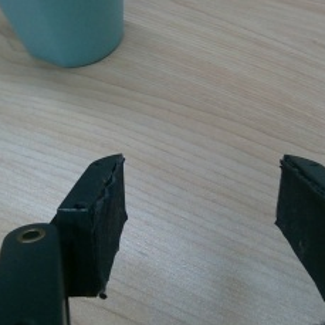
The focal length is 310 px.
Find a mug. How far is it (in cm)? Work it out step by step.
Pixel: (64, 23)
Edge pixels: (12, 27), (122, 27)
Apparent size = 122 - 12 = 110 px
True size ≈ 6.8 cm
Distance = focal length * true size / apparent size = 310 * 6.8 / 110 = 19.2 cm
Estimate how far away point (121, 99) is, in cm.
19.0
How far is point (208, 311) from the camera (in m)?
0.130
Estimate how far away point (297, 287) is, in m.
0.136
